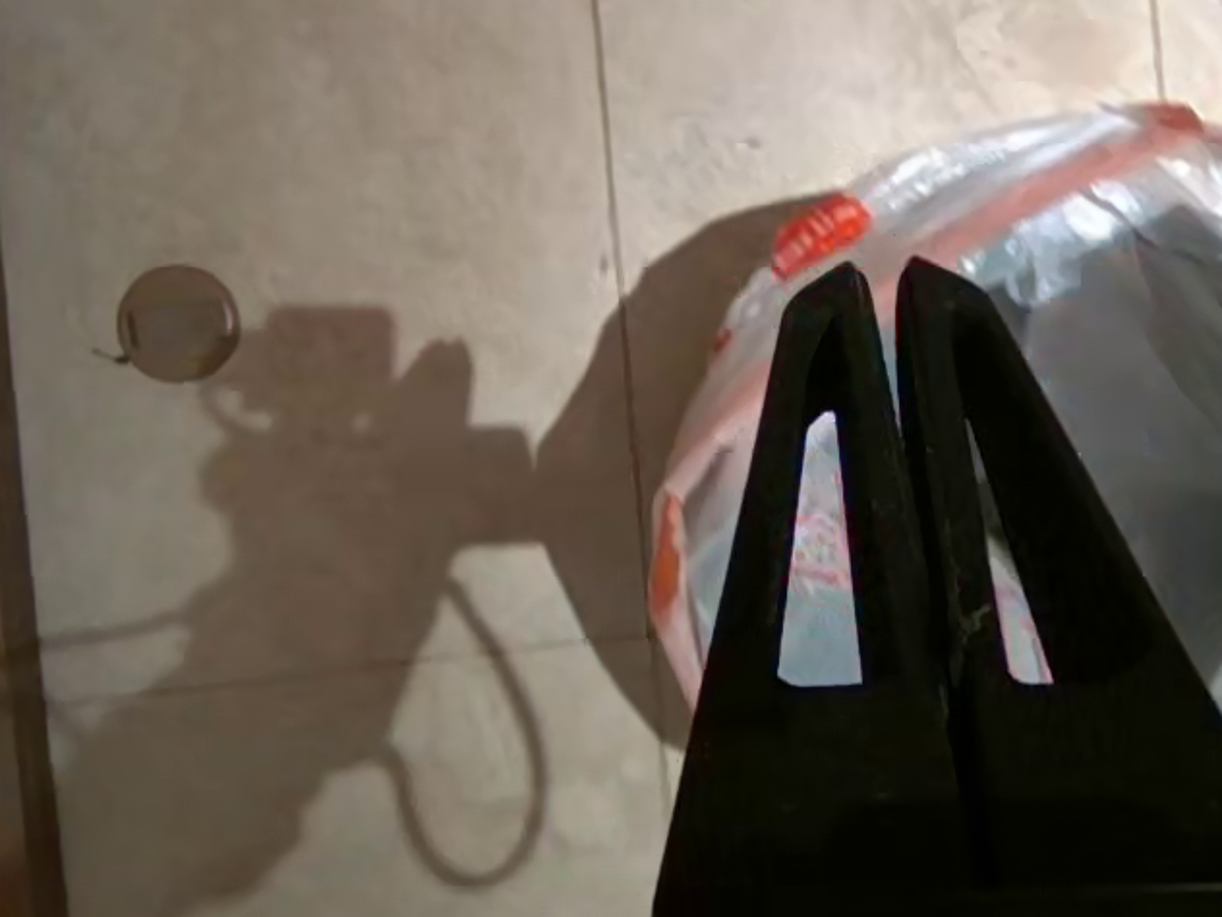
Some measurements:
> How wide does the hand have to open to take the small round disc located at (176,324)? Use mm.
58 mm
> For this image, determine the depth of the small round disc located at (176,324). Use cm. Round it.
60 cm
